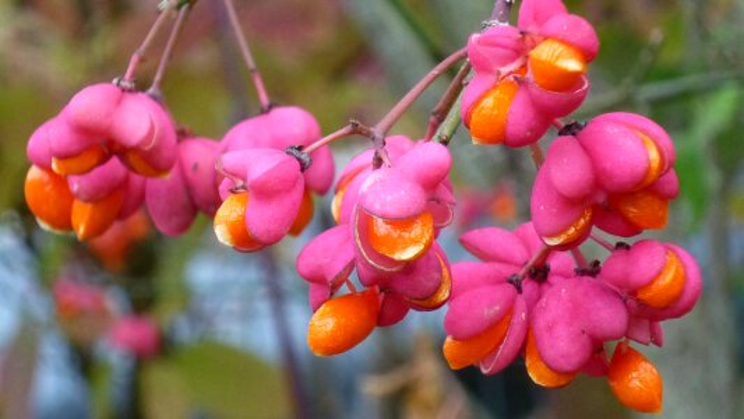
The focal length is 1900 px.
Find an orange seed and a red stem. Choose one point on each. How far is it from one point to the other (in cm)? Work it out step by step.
Orange seed: pixel (344, 323), depth ≈ 16.1 cm
Red stem: pixel (416, 92), depth ≈ 16.2 cm
Gap in the image plane ≈ 2.1 cm
Depth gap = 16.2 - 16.1 = 0.1 cm
Straight-line distance = √(gap in the image plane² + depth gap²) = √(2.1² + 0.1²) = 2.1 cm
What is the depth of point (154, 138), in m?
0.18
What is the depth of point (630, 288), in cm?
16.7
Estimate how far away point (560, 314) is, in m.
0.17
